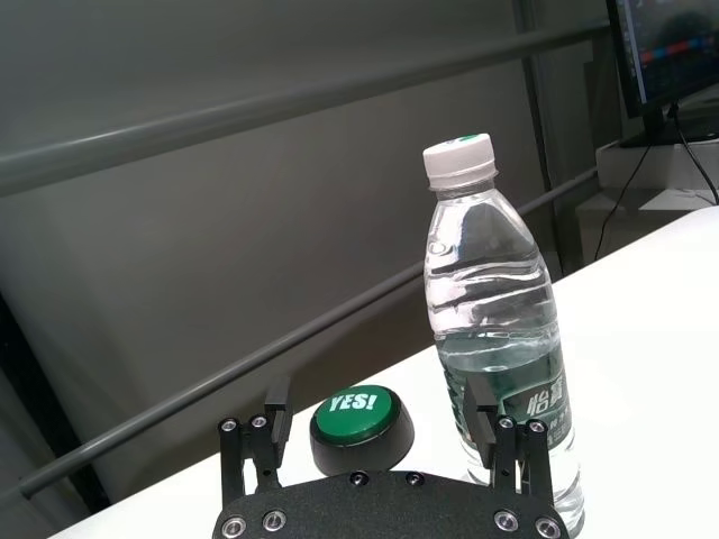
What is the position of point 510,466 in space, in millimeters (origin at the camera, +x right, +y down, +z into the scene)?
(46, 59, 131)

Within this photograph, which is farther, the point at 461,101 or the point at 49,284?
the point at 461,101

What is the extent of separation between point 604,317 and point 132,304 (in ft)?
2.23

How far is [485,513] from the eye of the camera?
0.318 feet

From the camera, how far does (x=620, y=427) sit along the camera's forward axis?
12.11 inches

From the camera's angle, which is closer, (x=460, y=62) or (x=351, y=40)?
(x=460, y=62)

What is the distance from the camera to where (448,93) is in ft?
3.32

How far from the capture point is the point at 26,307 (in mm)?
648

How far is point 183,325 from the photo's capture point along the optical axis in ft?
2.53

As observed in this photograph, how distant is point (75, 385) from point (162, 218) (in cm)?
30.0

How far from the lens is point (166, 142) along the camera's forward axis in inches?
21.63

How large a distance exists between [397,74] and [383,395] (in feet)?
1.84

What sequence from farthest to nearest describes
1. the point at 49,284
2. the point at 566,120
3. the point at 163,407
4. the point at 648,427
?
1. the point at 566,120
2. the point at 49,284
3. the point at 163,407
4. the point at 648,427

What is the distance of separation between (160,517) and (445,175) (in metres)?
0.34

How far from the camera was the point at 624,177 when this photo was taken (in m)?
1.03

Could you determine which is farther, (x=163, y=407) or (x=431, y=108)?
(x=431, y=108)

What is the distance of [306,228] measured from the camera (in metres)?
0.87

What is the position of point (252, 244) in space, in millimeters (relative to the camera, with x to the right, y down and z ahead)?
(-191, -45, 814)

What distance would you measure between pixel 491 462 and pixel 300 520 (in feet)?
0.23

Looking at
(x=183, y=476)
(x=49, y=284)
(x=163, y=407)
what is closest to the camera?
(x=183, y=476)

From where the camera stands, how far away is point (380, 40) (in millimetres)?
898

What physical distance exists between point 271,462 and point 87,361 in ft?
2.29

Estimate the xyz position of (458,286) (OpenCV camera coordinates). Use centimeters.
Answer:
(4.9, 0.9, 20.8)
